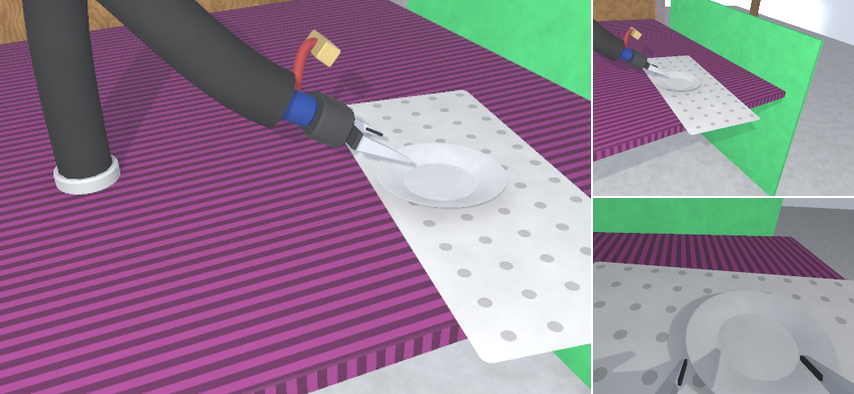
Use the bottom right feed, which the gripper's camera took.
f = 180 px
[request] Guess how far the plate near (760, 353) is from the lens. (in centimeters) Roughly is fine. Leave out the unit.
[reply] 20
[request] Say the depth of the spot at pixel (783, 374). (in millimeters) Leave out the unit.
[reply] 187
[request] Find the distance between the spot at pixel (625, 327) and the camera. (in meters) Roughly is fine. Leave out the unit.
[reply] 0.22
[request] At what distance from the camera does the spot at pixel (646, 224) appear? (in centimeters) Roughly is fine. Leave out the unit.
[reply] 58
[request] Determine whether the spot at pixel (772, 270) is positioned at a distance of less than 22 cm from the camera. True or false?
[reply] False.
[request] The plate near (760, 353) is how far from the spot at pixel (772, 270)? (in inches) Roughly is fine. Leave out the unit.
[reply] 8
